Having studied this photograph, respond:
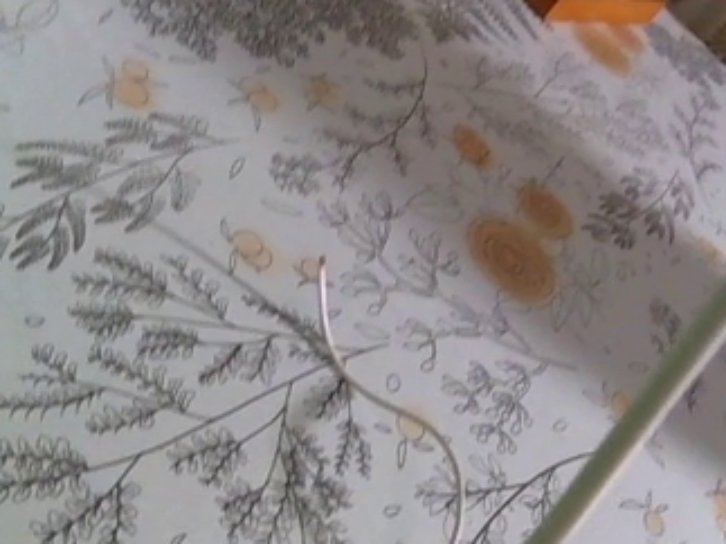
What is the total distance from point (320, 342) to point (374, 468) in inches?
1.52

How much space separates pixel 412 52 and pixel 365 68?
0.035 m

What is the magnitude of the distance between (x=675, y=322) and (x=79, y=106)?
0.776ft

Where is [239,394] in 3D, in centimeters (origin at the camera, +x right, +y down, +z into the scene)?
(-3.1, 3.1, 21.9)

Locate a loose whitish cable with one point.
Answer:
[457,477]

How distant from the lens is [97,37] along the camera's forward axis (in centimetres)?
27.3

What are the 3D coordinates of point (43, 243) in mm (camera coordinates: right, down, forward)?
(-78, -7, 216)

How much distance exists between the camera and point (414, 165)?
31.9 cm

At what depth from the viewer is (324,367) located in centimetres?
23.8

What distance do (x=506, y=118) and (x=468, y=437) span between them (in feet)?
0.563

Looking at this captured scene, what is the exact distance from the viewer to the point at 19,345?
0.196 m

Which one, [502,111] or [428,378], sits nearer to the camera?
[428,378]

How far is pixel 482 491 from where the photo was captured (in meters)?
0.240

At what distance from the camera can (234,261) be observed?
0.246 metres

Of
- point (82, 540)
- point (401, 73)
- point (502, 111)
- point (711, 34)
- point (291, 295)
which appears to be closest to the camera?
point (82, 540)

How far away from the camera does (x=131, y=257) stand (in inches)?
8.95

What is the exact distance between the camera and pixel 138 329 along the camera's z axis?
0.707ft

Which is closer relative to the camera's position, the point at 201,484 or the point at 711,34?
the point at 201,484
